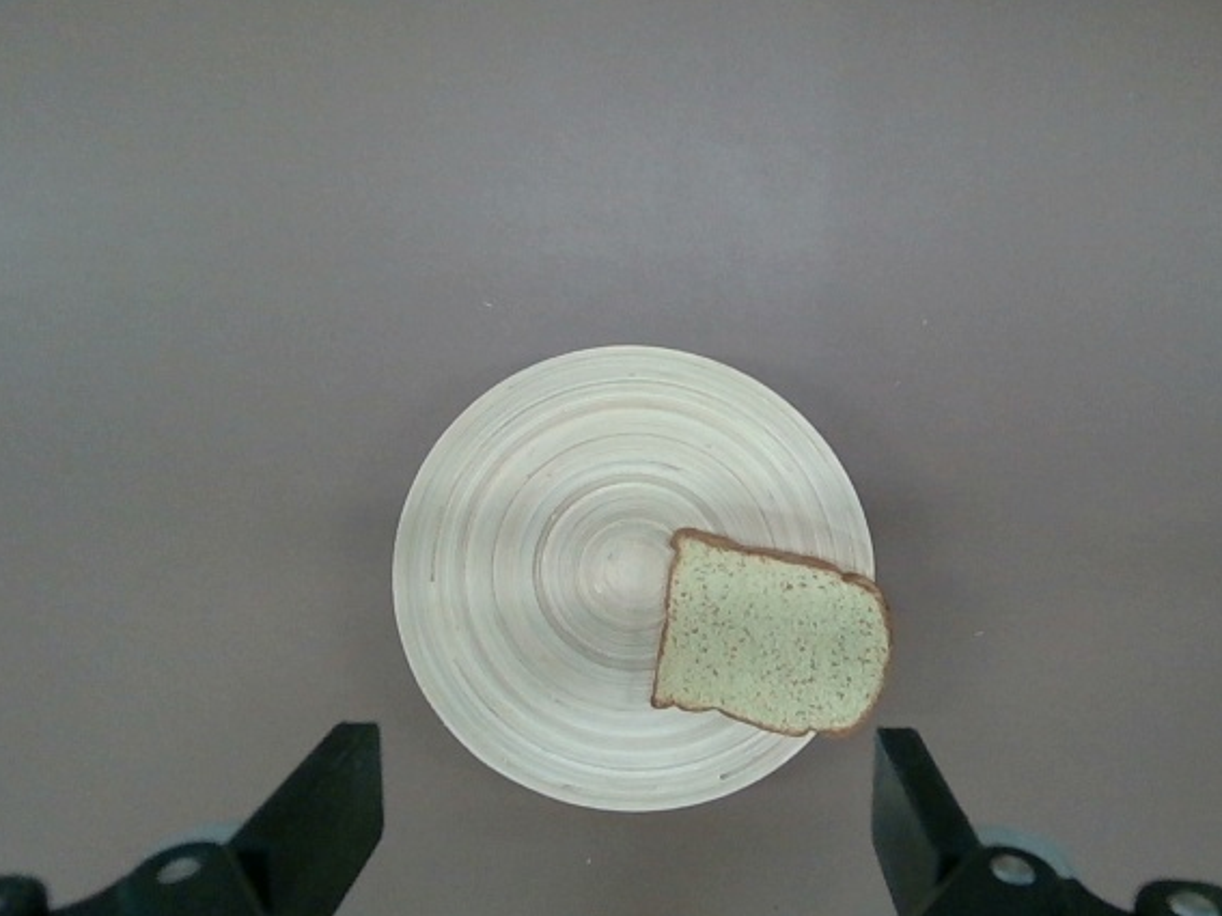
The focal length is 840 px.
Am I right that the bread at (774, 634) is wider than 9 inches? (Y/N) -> N
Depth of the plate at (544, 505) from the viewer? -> 54.1 centimeters
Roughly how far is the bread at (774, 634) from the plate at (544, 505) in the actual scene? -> 16.8 centimeters
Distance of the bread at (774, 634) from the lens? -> 51.8 centimeters
